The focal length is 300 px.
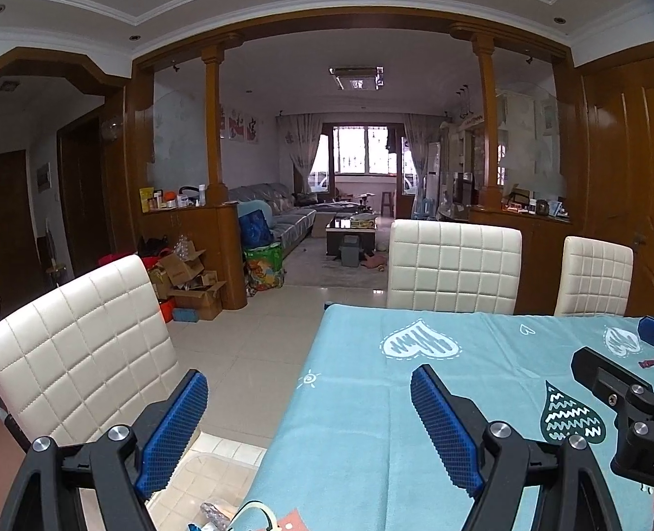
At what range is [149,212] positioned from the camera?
2.270 meters

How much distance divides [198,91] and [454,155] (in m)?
3.960

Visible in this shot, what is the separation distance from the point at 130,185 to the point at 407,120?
4.818 meters

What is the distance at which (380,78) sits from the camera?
356.2 centimetres

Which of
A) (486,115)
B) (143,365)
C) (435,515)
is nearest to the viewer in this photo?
(435,515)

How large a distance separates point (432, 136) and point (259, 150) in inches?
125.24

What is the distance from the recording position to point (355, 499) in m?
0.264

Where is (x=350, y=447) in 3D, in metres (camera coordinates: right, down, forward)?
(0.033, 0.236, 0.342)

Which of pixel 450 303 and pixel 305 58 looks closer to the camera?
pixel 450 303

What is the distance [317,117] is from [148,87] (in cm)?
353.7

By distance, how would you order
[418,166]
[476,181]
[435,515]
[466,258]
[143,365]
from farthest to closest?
1. [418,166]
2. [476,181]
3. [466,258]
4. [143,365]
5. [435,515]

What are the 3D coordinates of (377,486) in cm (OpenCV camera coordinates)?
(6.3, 25.6, 28.1)

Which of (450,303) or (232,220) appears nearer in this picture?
(450,303)

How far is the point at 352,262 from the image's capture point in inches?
134.74

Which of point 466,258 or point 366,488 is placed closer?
point 366,488

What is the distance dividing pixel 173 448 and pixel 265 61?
395.6cm

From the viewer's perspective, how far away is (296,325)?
218.1cm

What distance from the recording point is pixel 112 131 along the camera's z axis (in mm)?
1933

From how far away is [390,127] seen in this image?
16.865 feet

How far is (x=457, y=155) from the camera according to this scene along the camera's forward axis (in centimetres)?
440.7

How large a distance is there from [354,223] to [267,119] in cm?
301.0

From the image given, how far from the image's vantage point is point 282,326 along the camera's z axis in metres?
2.163

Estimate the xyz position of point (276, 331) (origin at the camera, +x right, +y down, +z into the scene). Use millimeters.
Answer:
(-355, 467, 2094)
